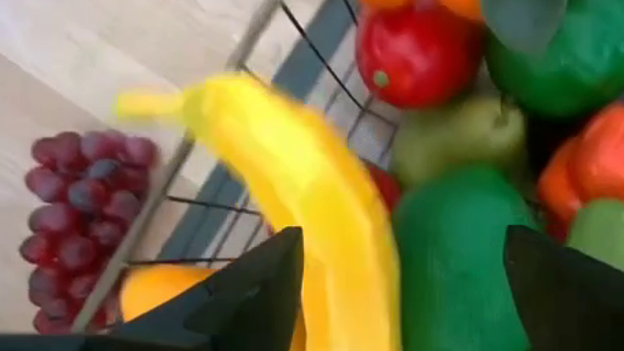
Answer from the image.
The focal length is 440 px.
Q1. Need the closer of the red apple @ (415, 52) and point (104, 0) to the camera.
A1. The red apple @ (415, 52), it seems.

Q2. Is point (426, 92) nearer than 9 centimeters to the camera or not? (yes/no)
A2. No

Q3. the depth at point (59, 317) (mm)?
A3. That's 269 millimeters.

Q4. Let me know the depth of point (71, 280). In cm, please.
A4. Roughly 26.0 centimeters.

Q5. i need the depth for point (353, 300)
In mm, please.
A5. I'd say 142 millimeters.

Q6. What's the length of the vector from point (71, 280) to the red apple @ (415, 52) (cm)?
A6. approx 22.1 centimeters

